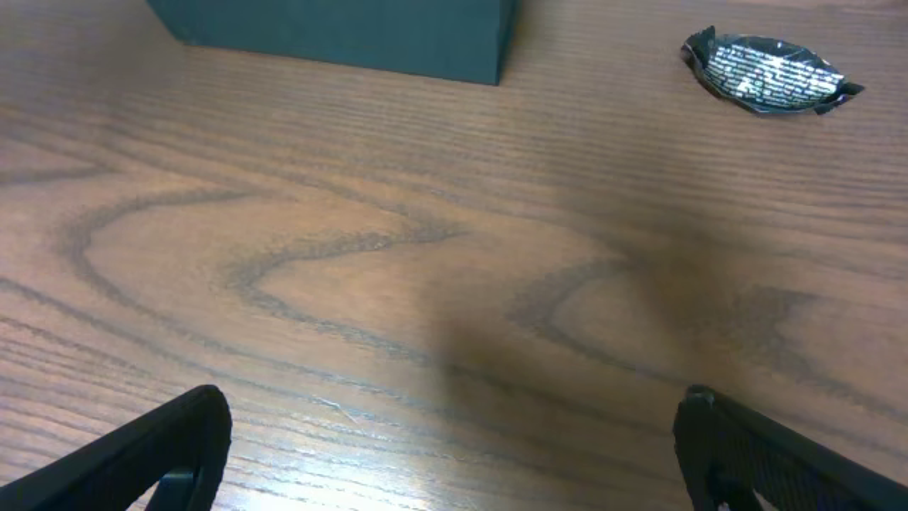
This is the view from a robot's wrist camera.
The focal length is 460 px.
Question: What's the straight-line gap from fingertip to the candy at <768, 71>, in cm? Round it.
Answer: 24

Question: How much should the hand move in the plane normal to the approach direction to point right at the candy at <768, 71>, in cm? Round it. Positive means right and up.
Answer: (16, 6)

